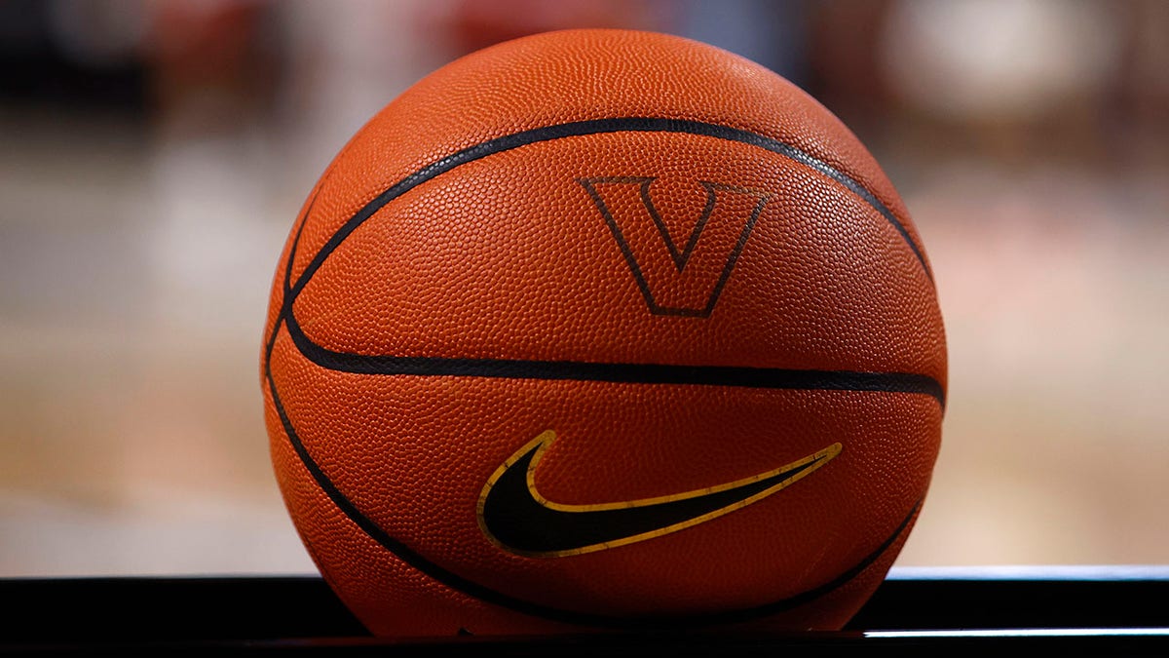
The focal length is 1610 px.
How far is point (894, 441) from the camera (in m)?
0.584
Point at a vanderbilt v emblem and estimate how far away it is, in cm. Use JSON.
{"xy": [668, 256], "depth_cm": 54.8}
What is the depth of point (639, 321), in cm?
54.4
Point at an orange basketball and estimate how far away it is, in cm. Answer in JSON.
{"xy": [602, 349], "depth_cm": 54.5}
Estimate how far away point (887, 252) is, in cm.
59.1
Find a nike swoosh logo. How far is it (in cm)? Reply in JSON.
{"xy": [612, 522], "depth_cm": 54.9}
